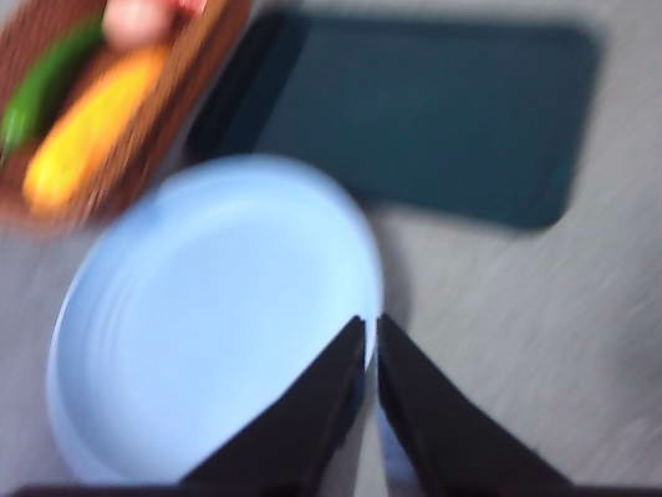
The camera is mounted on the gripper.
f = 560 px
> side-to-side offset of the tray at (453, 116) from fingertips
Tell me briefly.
Approximately 5.6 cm right.
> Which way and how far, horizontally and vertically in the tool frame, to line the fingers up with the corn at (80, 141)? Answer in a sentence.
Move the gripper 19.1 cm left and 2.9 cm down.
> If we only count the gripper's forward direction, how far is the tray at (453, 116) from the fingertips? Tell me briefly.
Around 26.1 cm to go.
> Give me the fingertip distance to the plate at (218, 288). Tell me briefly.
Something like 24.8 cm.
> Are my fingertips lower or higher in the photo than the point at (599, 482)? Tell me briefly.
In the photo, the fingertips appear higher than the point at (599, 482).
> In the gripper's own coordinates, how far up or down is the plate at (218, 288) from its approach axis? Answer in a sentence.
You'd move 10.9 cm down.
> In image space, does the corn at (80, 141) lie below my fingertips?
No.
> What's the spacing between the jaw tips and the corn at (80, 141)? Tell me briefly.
Close to 32.3 cm.
